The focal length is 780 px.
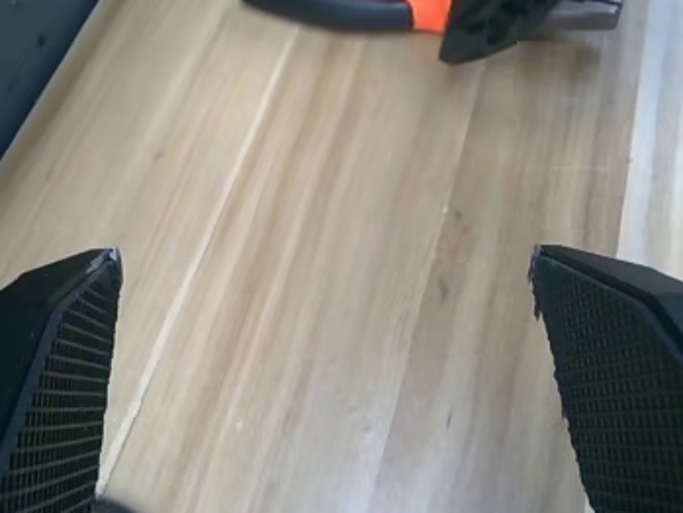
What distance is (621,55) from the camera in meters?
0.31

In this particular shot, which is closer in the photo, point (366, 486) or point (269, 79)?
point (366, 486)

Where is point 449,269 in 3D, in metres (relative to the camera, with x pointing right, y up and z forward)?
(0.036, -0.004, 0.270)

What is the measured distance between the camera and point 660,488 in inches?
3.08

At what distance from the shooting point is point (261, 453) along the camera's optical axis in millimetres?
245

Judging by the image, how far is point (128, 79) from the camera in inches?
12.69

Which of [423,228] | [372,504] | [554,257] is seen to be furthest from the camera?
[423,228]

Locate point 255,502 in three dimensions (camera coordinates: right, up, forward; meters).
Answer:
(-0.027, -0.075, 0.238)

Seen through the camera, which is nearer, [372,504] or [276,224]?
[372,504]

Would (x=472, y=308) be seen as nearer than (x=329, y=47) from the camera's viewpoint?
Yes

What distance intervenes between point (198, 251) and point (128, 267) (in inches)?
1.05

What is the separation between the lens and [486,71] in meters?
0.31

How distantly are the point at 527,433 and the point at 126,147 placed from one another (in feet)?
0.60

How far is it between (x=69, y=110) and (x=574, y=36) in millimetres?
211

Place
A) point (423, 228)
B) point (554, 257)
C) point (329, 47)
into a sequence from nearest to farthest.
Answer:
point (554, 257), point (423, 228), point (329, 47)

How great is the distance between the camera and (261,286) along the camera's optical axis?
0.891 ft

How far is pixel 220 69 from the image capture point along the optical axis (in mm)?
322

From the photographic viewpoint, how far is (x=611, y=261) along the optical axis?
99 millimetres

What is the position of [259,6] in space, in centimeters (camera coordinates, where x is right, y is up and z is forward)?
(-3.6, 11.0, 33.2)

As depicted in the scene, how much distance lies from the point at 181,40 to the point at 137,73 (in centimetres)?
2.5

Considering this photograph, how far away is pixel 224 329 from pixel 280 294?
0.02 meters

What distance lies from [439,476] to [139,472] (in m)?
0.09

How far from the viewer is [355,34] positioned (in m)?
0.33
